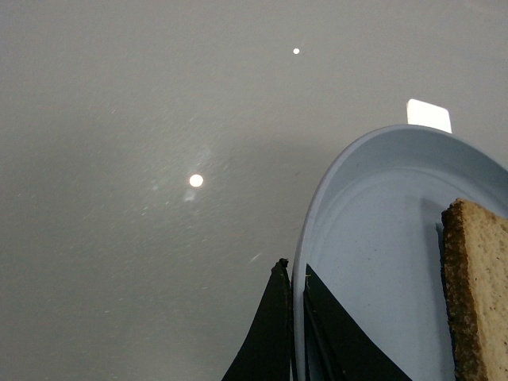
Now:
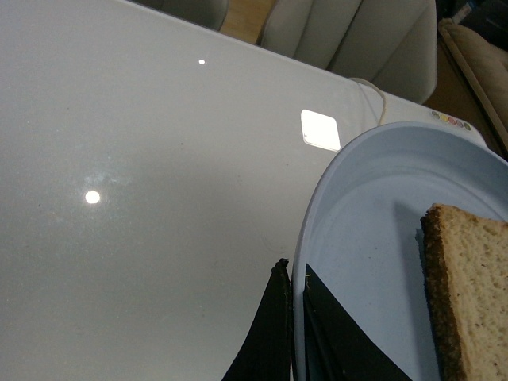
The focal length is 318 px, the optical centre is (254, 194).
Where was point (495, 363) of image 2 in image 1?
moved
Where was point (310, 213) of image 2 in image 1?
moved
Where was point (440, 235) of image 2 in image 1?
moved
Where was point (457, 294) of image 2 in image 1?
moved
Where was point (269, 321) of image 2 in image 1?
on the gripper
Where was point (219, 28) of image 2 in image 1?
out of view
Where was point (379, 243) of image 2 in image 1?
moved
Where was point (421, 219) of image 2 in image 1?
moved
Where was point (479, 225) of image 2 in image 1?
moved
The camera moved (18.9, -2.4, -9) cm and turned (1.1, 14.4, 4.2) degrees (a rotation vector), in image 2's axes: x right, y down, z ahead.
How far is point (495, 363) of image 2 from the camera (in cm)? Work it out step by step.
Match in image 1: it moved, so can't triangulate
Depth ≈ 11.0 cm
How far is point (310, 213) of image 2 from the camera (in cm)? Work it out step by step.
Match in image 1: it moved, so can't triangulate
Depth ≈ 9.5 cm
